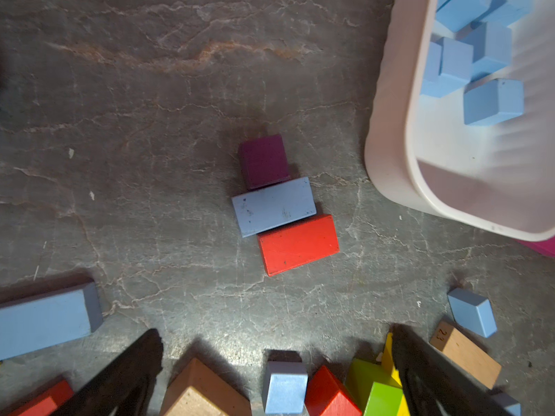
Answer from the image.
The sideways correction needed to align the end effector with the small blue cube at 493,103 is 19.0cm to the right.
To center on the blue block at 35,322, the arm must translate left.
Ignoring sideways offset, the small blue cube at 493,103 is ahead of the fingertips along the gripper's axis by 15.9cm.
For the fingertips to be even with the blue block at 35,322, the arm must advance 3.3cm.
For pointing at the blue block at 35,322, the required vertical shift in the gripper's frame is down.
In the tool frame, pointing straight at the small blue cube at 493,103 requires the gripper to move up.
